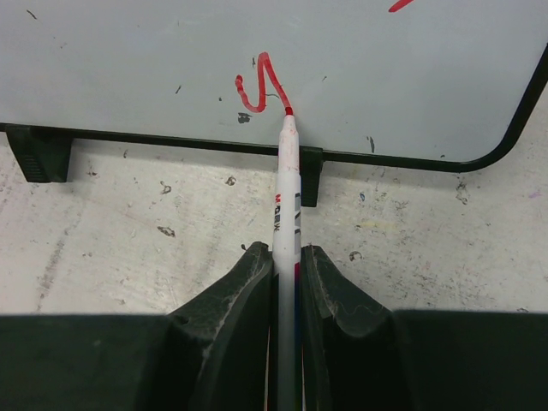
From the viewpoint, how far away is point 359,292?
90 millimetres

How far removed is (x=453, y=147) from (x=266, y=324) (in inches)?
4.33

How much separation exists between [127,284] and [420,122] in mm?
172

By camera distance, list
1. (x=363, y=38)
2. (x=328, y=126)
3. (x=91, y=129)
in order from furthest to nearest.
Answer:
(x=91, y=129) > (x=328, y=126) > (x=363, y=38)

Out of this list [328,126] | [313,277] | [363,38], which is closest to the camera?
[313,277]

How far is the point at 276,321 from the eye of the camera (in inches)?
4.47

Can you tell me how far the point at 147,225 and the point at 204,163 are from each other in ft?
0.154

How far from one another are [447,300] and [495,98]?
0.326ft

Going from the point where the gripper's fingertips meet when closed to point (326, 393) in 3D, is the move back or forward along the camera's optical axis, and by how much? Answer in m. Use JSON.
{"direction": "back", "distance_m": 0.092}

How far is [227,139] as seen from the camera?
179 millimetres

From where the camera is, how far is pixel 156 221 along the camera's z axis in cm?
21.0

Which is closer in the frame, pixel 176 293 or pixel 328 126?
pixel 328 126

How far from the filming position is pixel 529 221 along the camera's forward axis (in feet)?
0.588

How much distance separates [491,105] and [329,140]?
0.218 ft

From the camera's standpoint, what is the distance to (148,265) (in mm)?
208

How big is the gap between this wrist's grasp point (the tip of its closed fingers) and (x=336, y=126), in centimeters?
5.8

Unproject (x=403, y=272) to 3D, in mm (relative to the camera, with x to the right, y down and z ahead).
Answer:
(66, 34, 186)

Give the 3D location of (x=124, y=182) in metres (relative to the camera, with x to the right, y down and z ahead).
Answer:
(-0.085, -0.013, 0.215)

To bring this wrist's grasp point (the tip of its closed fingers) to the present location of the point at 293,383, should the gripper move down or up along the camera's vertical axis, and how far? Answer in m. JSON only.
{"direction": "down", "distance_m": 0.033}

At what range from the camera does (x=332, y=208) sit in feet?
0.641

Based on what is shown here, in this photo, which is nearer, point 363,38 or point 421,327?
point 421,327

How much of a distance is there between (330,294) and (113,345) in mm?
64

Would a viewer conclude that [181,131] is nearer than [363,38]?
No

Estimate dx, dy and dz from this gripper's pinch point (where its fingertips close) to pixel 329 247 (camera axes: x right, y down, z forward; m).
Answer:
(0.024, 0.004, 0.044)

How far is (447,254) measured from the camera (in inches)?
7.24

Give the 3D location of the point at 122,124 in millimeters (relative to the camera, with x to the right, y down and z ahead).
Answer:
(-74, -39, 185)

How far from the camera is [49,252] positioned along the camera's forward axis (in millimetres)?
218
